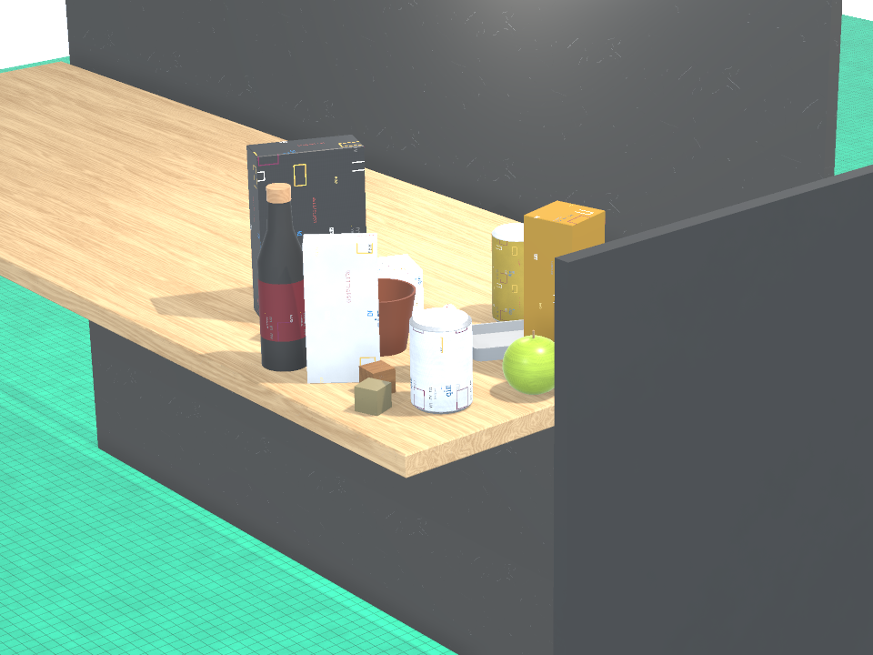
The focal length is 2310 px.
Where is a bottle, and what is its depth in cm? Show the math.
Location: (281, 287)
Edges: (277, 183), (284, 371)
Apparent size = sqrt((284 - 277)^2 + (371 - 183)^2) = 188 px
Actual size: about 23.7 cm
Depth = focal length * actual size / apparent size = 2310 * 23.7 / 188 = 291.2 cm
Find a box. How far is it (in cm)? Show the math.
Location: (340, 305)
Edges: (339, 234), (343, 382)
Apparent size = sqrt((343 - 339)^2 + (382 - 234)^2) = 148 px
Actual size: about 18.5 cm
Depth = focal length * actual size / apparent size = 2310 * 18.5 / 148 = 288.8 cm
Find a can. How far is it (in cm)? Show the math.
Location: (441, 360)
Edges: (440, 307), (442, 413)
Apparent size = sqrt((442 - 440)^2 + (413 - 307)^2) = 106 px
Actual size: about 12.5 cm
Depth = focal length * actual size / apparent size = 2310 * 12.5 / 106 = 272.4 cm
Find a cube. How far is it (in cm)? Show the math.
Location: (373, 397)
Edges: (372, 378), (372, 415)
Apparent size = 415 - 378 = 37 px
Actual size: about 4.4 cm
Depth = focal length * actual size / apparent size = 2310 * 4.4 / 37 = 274.7 cm
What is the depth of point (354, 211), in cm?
300.7
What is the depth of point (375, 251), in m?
2.767
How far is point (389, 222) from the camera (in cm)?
341.4
